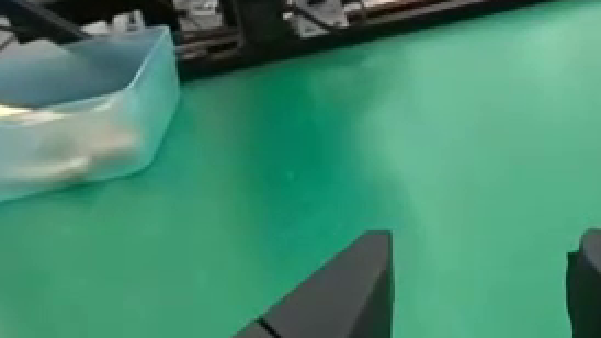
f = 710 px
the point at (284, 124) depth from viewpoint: 61.3 cm
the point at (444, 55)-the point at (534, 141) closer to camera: The point at (534, 141)
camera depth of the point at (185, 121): 67.3 cm
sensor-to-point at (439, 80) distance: 61.8 cm
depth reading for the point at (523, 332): 31.6 cm
